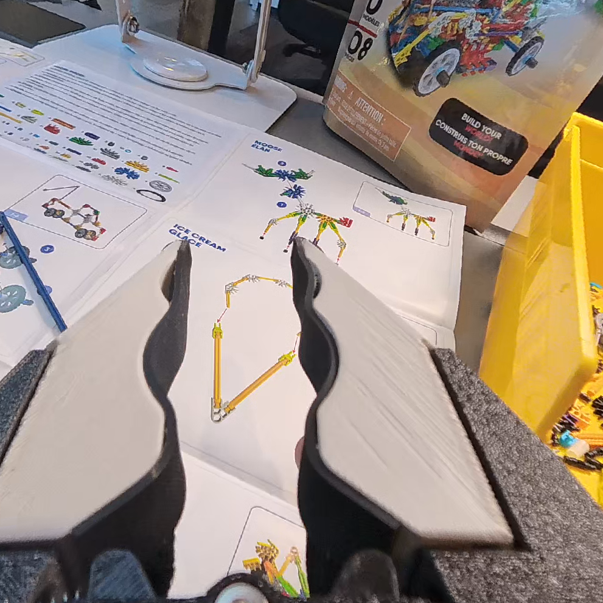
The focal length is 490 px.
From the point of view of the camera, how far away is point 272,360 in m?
0.239

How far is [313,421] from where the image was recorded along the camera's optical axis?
0.081 m

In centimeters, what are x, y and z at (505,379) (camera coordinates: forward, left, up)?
(21.7, -8.3, -3.3)

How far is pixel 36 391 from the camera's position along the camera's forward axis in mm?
79

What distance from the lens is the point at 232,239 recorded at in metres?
0.303

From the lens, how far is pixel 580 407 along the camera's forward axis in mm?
281

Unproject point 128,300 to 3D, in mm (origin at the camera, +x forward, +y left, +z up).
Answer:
(103, 38, 0)

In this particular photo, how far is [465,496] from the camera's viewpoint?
0.071 m

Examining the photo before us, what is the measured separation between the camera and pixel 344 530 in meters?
0.073

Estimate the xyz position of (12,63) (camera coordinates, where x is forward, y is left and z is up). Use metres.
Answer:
(0.380, 0.242, 0.198)

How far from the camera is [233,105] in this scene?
44.9cm

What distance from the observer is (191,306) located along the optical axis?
248 millimetres

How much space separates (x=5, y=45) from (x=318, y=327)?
46.2 cm
